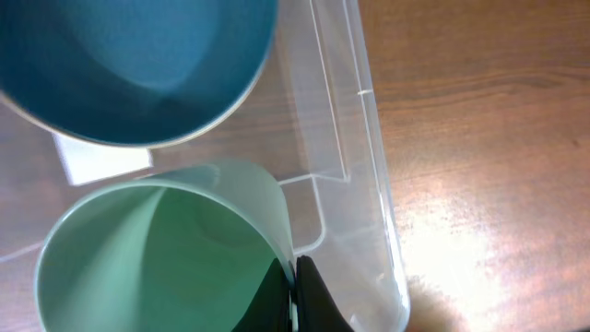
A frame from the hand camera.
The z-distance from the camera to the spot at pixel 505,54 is 32.2 cm.
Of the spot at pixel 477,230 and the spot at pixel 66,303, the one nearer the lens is the spot at pixel 66,303.
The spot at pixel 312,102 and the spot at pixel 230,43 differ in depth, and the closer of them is the spot at pixel 230,43.
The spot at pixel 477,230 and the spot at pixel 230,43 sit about 32.7 cm from each other.
